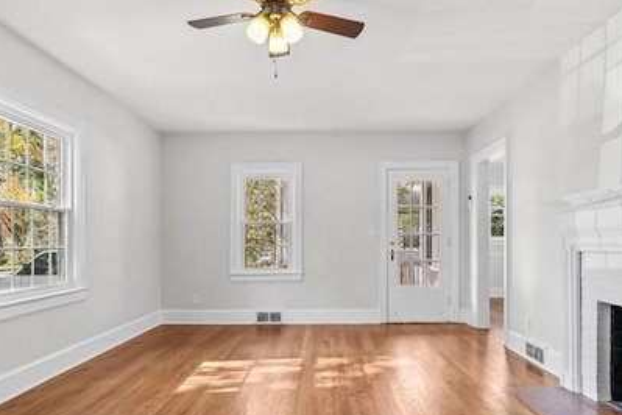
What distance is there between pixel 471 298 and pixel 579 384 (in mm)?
2921

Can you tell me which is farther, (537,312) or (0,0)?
(537,312)

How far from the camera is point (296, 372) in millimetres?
4032

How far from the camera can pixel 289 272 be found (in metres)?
6.51

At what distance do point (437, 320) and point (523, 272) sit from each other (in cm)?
199

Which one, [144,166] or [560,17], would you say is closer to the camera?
[560,17]

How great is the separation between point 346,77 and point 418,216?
2707mm

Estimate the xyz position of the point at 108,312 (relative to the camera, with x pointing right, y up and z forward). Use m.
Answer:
(-2.11, -1.11, 5.00)

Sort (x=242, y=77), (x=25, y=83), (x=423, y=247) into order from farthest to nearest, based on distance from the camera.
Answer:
(x=423, y=247)
(x=242, y=77)
(x=25, y=83)

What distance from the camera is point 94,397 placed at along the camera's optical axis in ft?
11.2

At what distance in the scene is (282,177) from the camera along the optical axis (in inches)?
261

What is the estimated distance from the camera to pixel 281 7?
2753 millimetres

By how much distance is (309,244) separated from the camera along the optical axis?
6.53m

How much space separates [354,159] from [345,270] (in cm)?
150

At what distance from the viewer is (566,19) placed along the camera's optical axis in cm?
331

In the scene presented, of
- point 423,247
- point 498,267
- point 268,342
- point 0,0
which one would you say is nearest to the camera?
point 0,0

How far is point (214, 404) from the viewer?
127 inches

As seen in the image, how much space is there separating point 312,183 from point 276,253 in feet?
3.51

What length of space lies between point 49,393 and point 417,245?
4.60 m

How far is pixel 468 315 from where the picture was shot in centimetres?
627

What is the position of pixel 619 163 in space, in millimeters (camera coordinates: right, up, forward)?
(2037, 285, 3192)

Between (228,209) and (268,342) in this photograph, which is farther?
(228,209)

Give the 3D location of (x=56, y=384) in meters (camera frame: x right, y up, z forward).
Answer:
(-1.98, -1.39, 3.71)
